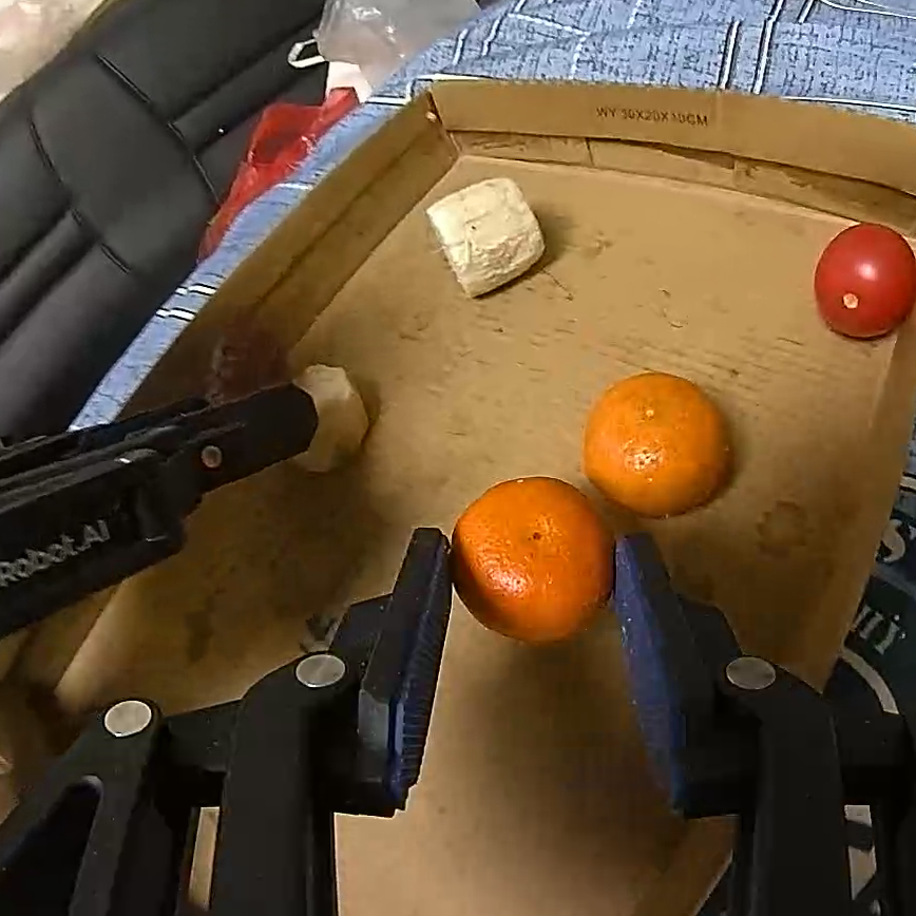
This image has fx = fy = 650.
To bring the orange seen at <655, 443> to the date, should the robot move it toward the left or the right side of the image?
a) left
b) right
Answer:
a
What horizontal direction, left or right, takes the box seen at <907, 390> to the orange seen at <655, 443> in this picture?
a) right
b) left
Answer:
b
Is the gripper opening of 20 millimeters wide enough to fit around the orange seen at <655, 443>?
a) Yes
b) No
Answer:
b
